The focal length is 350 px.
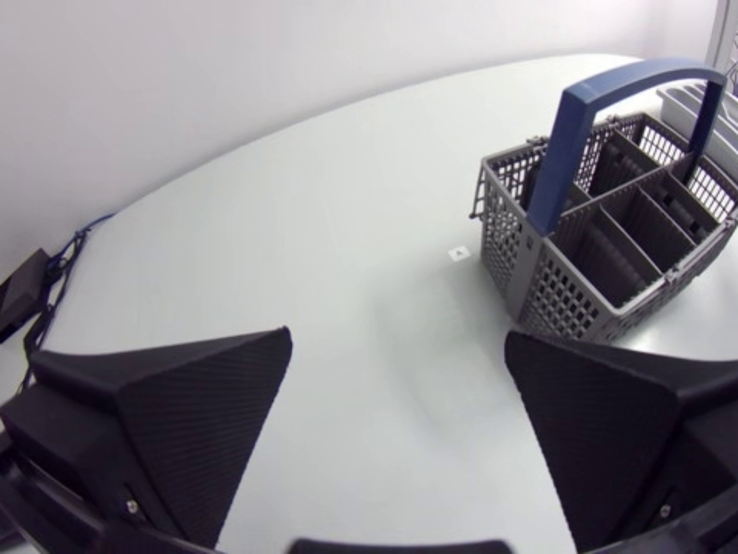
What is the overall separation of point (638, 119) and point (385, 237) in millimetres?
301

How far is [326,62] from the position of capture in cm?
49.5

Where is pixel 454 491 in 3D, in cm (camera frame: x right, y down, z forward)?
(5.9, 16.1, 21.9)

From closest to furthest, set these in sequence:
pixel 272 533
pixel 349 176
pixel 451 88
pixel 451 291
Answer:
pixel 272 533 < pixel 451 291 < pixel 349 176 < pixel 451 88

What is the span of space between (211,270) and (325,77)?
36.8 centimetres

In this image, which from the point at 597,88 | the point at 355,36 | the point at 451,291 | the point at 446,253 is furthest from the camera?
the point at 355,36

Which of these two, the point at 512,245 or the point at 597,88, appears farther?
the point at 512,245

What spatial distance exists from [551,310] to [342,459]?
192 mm

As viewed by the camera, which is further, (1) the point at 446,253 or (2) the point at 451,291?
(1) the point at 446,253

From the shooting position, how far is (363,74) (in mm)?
535

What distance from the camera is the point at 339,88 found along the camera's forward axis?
0.541 meters

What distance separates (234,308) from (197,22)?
1.370ft

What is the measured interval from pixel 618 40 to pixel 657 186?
31.13 inches

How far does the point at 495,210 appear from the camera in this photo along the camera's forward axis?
0.801ft

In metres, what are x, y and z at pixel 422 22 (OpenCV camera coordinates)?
(0.083, -0.439, 0.482)

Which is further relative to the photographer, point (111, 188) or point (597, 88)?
point (111, 188)

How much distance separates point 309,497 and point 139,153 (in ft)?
1.895

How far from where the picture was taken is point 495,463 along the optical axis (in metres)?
0.223

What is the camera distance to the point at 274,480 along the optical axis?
246mm

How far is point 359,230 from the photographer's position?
0.381m

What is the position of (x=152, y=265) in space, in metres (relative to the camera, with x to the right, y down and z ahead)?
(-0.303, -0.010, 0.421)

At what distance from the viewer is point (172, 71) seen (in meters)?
0.409

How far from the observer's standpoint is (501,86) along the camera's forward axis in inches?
20.29
